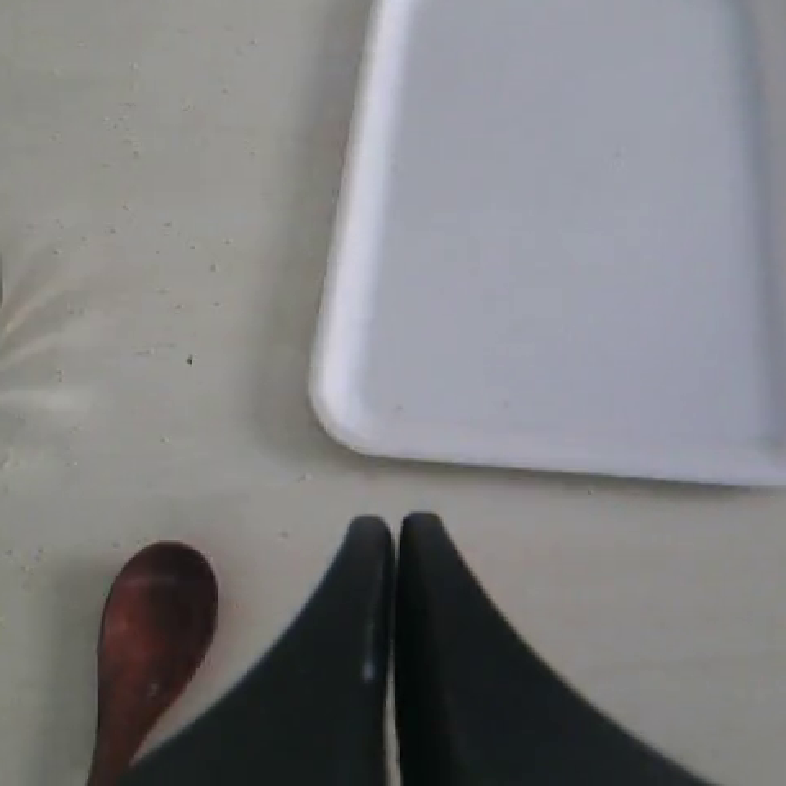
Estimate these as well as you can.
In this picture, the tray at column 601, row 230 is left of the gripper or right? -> right
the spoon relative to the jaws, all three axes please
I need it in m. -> 0.081 m to the left, then 0.107 m down, then 0.121 m forward
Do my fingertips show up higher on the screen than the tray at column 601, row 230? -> no
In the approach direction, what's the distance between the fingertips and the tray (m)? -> 0.245 m
